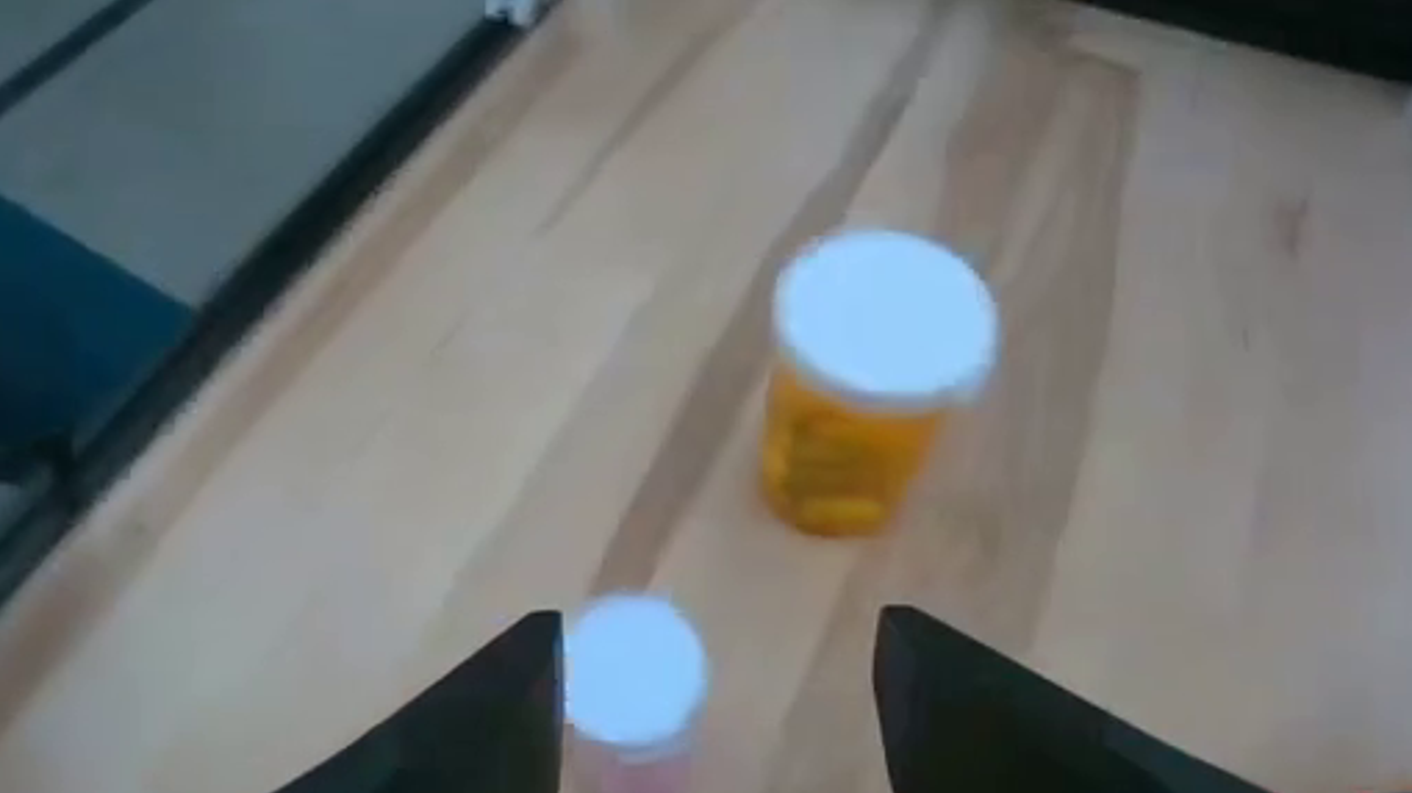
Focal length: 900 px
What would you say the width of the white cap located at (880, 298) is (metres)? 0.043 m
